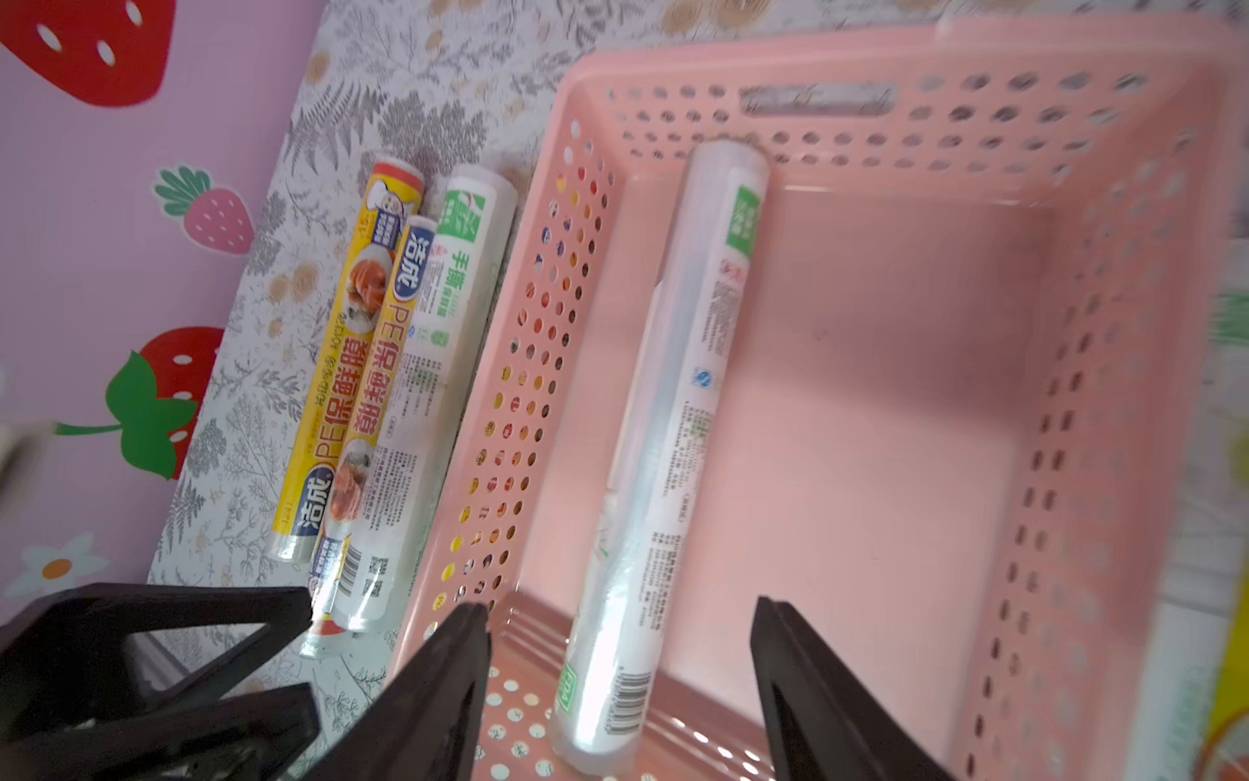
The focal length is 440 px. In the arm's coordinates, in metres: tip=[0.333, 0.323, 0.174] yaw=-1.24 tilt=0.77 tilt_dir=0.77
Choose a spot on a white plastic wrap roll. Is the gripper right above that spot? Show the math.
White plastic wrap roll: pixel (696, 302)
Where the gripper would land: (731, 547)
Error right in the image: about -0.005 m
Error up in the image: about 0.116 m
Image right, in the arm's axes = (cos(yaw), sin(yaw)) = (cos(-1.24), sin(-1.24)) = (0.325, -0.946)
Image up, in the arm's axes = (-sin(yaw), cos(yaw)) = (0.946, 0.325)
Move = error right * image right + error up * image up = -0.005 * (0.325, -0.946) + 0.116 * (0.946, 0.325) = (0.108, 0.042) m
Target = tip + move = (0.333, 0.323) + (0.108, 0.042) = (0.441, 0.365) m
Length of the move = sqrt(0.108^2 + 0.042^2) = 0.116 m
Lined up (within 0.02 m)? 0.116 >= 0.02, so no
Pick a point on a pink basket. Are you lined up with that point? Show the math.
Pink basket: pixel (947, 440)
Where the gripper would land: (731, 547)
Error right in the image: about 0.105 m
Error up in the image: about 0.052 m
Image right, in the arm's axes = (cos(yaw), sin(yaw)) = (cos(-1.24), sin(-1.24)) = (0.325, -0.946)
Image up, in the arm's axes = (-sin(yaw), cos(yaw)) = (0.946, 0.325)
Move = error right * image right + error up * image up = 0.105 * (0.325, -0.946) + 0.052 * (0.946, 0.325) = (0.083, -0.082) m
Target = tip + move = (0.333, 0.323) + (0.083, -0.082) = (0.416, 0.241) m
Length of the move = sqrt(0.083^2 + (-0.082)^2) = 0.117 m
Lined up (within 0.02 m)? 0.117 >= 0.02, so no
